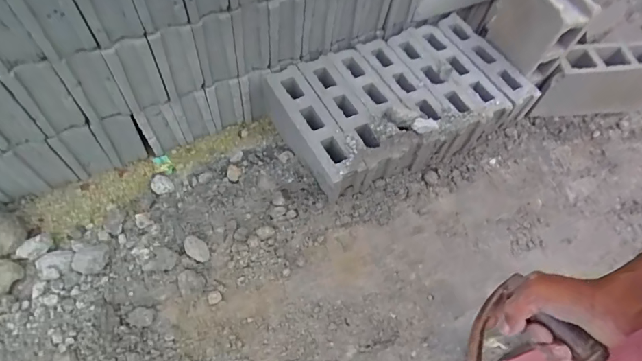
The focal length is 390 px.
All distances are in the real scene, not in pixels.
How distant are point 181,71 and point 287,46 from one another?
0.305 metres

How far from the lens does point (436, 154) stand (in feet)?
3.829

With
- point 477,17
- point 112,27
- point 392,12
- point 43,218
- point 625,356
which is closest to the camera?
point 625,356

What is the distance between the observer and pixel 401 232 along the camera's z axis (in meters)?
1.112

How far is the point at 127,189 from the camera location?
1.121 metres

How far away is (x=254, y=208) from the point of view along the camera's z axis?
3.534 ft

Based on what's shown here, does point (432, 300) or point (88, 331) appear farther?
point (432, 300)

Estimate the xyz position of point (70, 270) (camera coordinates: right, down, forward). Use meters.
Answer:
(-0.617, 0.222, 0.946)

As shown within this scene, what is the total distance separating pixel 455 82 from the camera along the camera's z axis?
1.157 meters

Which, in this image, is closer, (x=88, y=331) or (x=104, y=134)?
(x=88, y=331)

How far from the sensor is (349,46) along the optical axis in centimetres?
120.9

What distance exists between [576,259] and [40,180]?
1.495 m

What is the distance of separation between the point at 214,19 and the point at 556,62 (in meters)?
1.035

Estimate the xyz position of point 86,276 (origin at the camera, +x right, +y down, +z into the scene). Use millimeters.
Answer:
(-565, 230, 926)

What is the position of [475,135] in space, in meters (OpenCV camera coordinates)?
(0.479, -0.139, 1.198)

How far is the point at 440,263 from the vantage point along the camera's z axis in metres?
1.065

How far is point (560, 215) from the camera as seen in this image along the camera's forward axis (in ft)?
3.859

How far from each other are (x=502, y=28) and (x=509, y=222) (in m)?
0.612

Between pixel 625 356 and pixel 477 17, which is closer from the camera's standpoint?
pixel 625 356

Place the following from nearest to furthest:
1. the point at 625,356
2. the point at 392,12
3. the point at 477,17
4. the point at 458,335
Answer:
the point at 625,356, the point at 458,335, the point at 392,12, the point at 477,17

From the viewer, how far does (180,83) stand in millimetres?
1004

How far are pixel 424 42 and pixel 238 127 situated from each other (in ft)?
2.171

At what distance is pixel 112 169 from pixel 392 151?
80.4 cm
